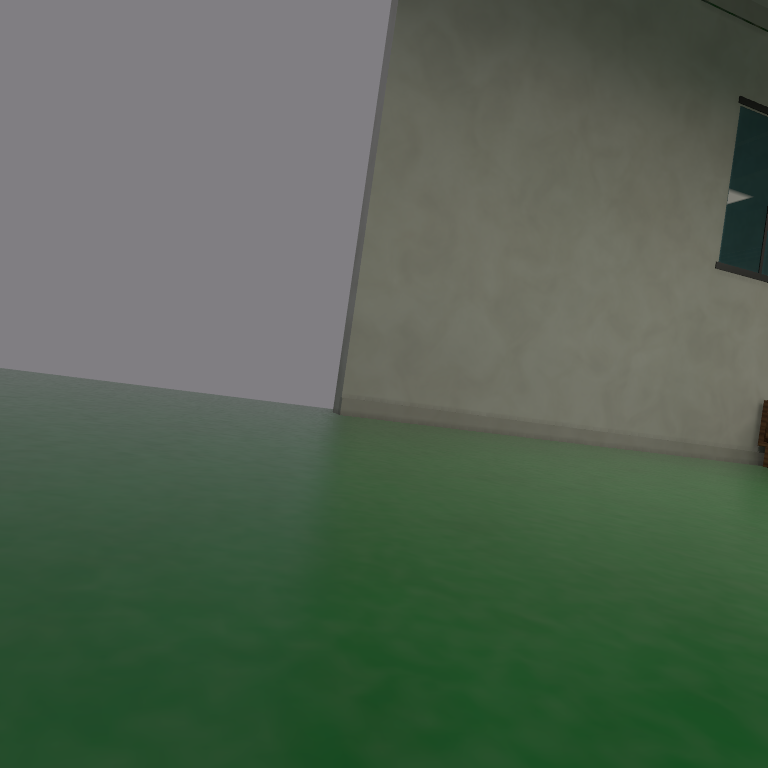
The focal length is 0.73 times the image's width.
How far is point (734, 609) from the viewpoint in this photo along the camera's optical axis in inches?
31.78

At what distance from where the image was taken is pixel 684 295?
488.7 cm

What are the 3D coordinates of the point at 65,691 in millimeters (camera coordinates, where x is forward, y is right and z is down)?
(400, -223, 215)

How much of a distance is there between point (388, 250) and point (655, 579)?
3.347m

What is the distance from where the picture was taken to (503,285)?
14.111ft

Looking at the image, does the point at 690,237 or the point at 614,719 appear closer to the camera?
the point at 614,719

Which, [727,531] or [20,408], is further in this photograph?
[20,408]

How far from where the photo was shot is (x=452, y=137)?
13.482ft

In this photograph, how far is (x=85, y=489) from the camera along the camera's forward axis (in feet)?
3.143

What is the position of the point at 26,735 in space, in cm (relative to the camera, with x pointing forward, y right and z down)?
(35.0, -21.9, 21.5)

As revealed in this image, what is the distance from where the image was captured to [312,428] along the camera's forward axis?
103.76 inches

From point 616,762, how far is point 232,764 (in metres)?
0.268

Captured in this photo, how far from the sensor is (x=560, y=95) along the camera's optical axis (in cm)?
439.1

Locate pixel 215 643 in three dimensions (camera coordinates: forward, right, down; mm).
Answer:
(498, -147, 226)

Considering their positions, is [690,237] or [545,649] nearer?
[545,649]

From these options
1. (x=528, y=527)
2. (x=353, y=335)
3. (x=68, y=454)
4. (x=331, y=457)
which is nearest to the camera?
(x=528, y=527)

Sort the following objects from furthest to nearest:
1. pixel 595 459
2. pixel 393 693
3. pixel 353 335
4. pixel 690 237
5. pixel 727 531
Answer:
pixel 690 237 → pixel 353 335 → pixel 595 459 → pixel 727 531 → pixel 393 693

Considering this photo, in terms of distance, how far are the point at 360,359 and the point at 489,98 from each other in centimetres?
215.2

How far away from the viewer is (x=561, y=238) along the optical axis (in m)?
4.452

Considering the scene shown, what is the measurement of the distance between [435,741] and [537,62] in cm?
486.8

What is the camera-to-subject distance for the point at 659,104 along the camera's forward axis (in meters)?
4.708

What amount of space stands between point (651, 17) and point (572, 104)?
1.097m

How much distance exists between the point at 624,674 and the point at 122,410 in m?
2.124
